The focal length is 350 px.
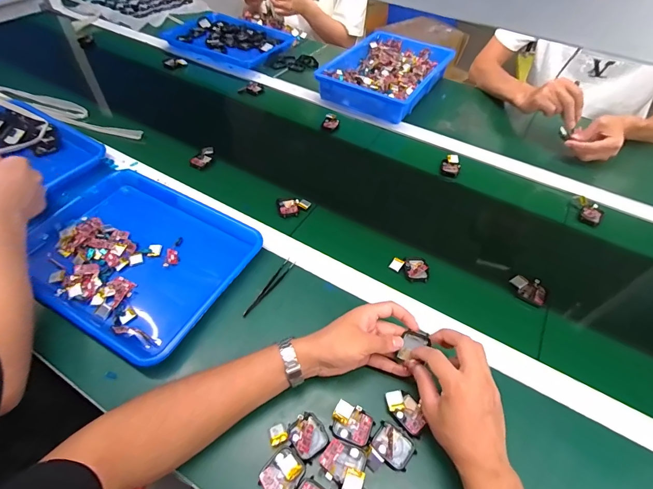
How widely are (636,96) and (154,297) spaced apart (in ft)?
3.639

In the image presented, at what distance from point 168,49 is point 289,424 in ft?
3.302

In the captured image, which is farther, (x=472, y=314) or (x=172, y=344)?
(x=472, y=314)

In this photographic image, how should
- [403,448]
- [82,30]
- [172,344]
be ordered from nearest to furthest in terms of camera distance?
[403,448] → [172,344] → [82,30]

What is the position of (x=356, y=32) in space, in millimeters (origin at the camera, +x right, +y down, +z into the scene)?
(100, -697, 1135)

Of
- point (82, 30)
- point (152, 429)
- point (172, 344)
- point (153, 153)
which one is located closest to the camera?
point (152, 429)

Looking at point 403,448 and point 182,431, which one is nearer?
point 182,431

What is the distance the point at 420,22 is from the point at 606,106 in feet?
5.573

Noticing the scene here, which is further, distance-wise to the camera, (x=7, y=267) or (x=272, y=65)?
(x=272, y=65)

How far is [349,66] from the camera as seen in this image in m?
0.887

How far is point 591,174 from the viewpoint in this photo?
742 millimetres

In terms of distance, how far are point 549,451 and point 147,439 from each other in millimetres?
660

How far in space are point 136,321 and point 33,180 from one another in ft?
0.825

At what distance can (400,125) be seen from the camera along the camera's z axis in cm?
79.4

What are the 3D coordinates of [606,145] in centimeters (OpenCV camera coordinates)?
(55.4, -19.7, 68.6)

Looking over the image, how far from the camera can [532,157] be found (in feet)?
2.576

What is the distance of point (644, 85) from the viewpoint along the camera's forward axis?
2.606ft

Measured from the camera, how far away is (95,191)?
0.593 metres

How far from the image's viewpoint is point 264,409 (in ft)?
1.354

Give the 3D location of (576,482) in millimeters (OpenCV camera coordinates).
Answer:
(410, 389, 567)

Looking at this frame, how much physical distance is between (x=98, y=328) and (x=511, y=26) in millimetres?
564

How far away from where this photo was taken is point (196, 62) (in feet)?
3.044

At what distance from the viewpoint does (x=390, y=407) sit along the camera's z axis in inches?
16.09
